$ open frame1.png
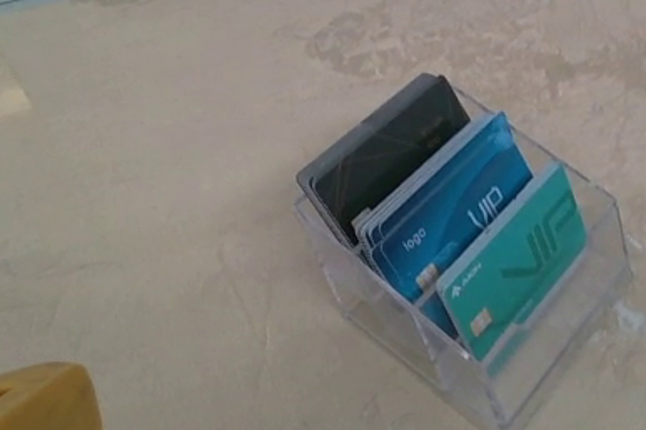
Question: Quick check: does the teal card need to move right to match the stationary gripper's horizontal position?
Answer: No

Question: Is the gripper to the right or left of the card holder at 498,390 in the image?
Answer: Left

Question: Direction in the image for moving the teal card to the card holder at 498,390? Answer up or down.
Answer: Down

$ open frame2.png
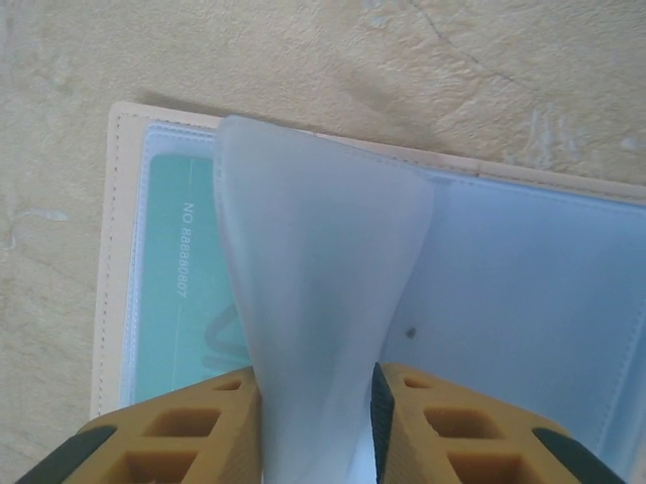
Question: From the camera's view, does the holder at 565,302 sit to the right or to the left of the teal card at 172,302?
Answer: Right

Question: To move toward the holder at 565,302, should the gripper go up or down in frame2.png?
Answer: Up

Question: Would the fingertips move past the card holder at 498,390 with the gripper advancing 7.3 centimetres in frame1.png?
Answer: No

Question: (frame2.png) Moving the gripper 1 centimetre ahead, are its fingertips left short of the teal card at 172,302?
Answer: Yes

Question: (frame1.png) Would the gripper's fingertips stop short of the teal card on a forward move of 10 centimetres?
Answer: Yes

